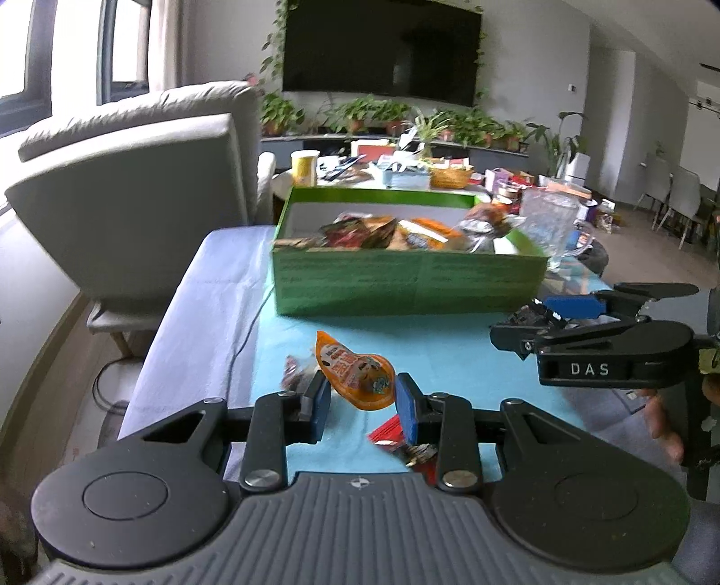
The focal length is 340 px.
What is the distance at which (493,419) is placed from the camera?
0.089 m

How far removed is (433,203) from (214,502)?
0.479m

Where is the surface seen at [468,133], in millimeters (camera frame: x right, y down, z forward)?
(890, -1384, 2420)

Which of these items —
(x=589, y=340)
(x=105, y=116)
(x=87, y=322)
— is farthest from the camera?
(x=87, y=322)

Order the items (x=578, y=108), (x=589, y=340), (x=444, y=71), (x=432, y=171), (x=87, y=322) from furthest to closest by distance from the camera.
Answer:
1. (x=578, y=108)
2. (x=444, y=71)
3. (x=432, y=171)
4. (x=87, y=322)
5. (x=589, y=340)

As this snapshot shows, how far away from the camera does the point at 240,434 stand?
9.1 cm

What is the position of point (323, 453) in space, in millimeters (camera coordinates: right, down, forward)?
(-23, 95, 196)

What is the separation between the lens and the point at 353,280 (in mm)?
299

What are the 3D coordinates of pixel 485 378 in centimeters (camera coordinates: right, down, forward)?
(10.3, 6.2, 25.8)

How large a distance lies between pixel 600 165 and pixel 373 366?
4.715 metres

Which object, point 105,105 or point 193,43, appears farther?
point 193,43

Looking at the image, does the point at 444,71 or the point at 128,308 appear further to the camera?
the point at 444,71

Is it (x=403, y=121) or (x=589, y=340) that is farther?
(x=403, y=121)

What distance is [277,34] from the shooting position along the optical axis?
1846 millimetres

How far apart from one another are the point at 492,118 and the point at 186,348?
311.1cm

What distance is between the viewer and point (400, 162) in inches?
42.10

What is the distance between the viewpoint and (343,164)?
1.134 m

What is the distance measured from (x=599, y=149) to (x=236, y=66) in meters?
4.084

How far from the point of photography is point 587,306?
0.217 m

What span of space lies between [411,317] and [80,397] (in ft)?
3.421

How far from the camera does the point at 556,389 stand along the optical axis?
0.246m

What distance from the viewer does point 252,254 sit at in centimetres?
41.3

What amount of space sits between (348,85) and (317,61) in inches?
12.05
